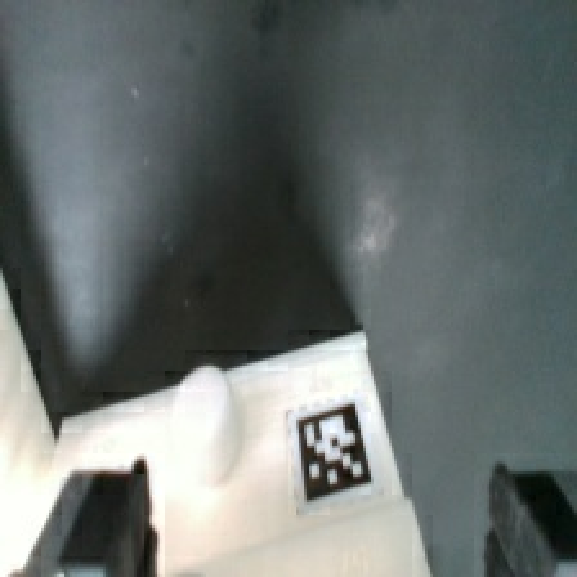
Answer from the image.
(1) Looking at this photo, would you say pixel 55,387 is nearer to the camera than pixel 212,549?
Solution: no
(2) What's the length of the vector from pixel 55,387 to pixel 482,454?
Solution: I get 17.7 cm.
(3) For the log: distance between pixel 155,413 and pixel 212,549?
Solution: Around 4.3 cm.
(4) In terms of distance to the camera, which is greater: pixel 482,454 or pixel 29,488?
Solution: The farther one is pixel 482,454.
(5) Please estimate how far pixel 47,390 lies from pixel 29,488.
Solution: I get 2.0 cm.
